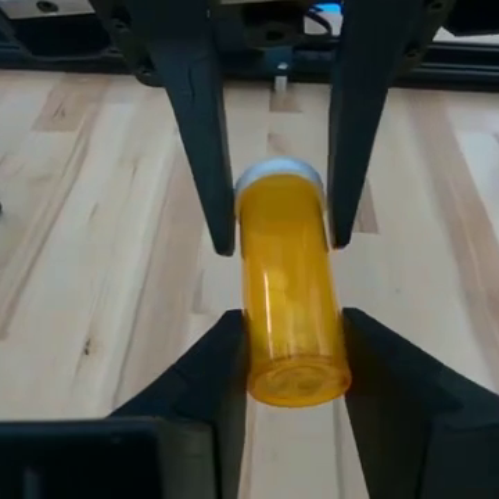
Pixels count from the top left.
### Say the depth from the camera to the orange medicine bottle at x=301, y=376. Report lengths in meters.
0.090 meters.

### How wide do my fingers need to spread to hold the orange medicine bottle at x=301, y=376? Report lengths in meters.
That'd be about 0.020 meters.

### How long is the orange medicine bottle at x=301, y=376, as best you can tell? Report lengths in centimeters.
That's around 6.4 centimeters.

